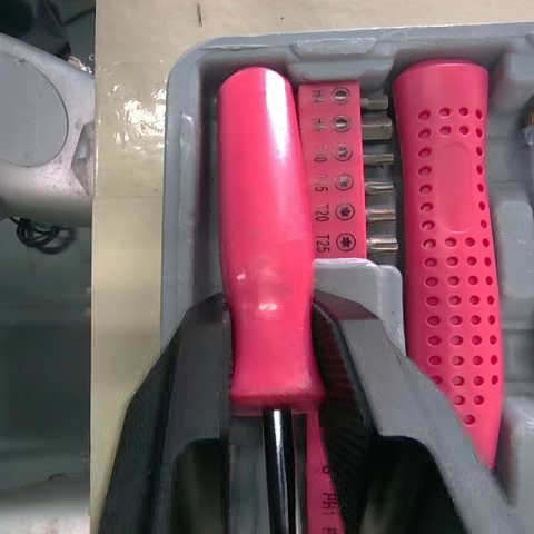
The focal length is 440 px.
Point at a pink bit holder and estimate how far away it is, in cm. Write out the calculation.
Location: (345, 166)
Opposite edges: (327, 83), (337, 258)
Apparent span = sqrt((337 - 327)^2 + (258 - 83)^2) = 175 px
Actual span ≈ 4.8 cm
Depth = focal length * actual span / apparent span = 440 * 4.8 / 175 = 12.1 cm
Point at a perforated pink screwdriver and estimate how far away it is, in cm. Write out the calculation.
Location: (445, 199)
Opposite edges: (405, 267), (495, 262)
Apparent span = sqrt((495 - 405)^2 + (267 - 262)^2) = 90 px
Actual span ≈ 2.2 cm
Depth = focal length * actual span / apparent span = 440 * 2.2 / 90 = 10.8 cm
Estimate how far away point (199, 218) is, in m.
0.114
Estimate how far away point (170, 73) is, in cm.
11.5
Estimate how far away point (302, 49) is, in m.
0.114
